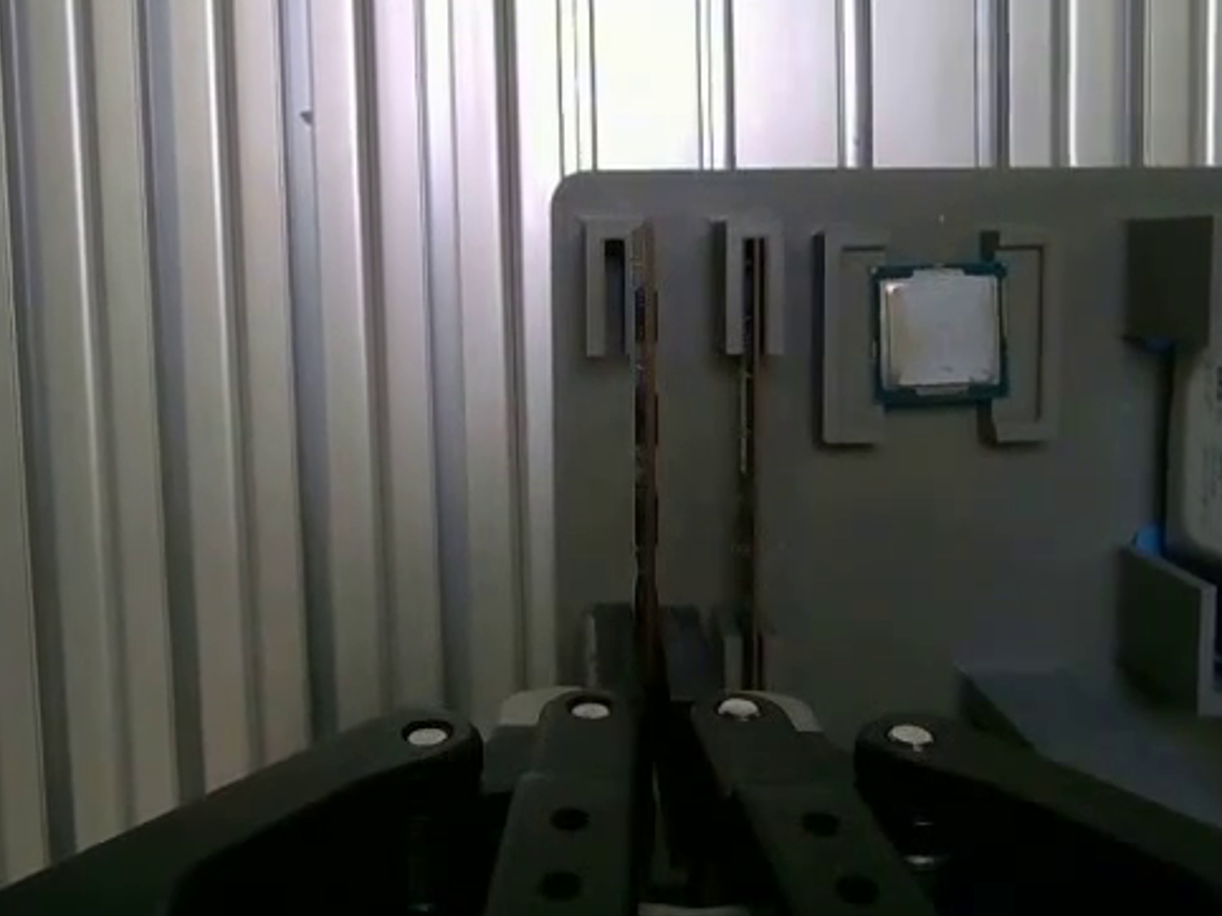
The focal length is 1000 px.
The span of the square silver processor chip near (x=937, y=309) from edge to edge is 3.4 cm.
